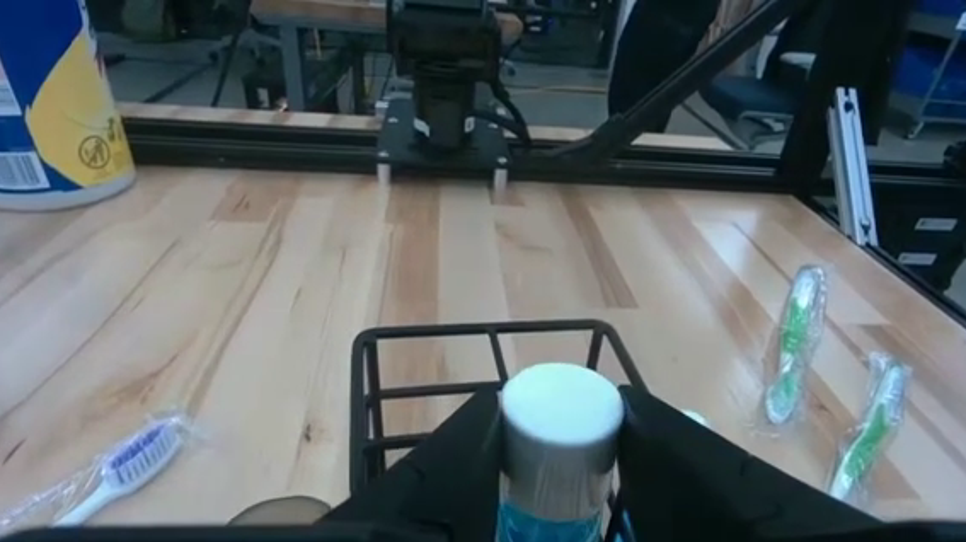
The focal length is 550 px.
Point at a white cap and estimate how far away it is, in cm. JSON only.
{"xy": [563, 406], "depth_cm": 9.7}
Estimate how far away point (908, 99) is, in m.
3.814
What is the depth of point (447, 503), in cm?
6.2
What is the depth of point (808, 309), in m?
0.361
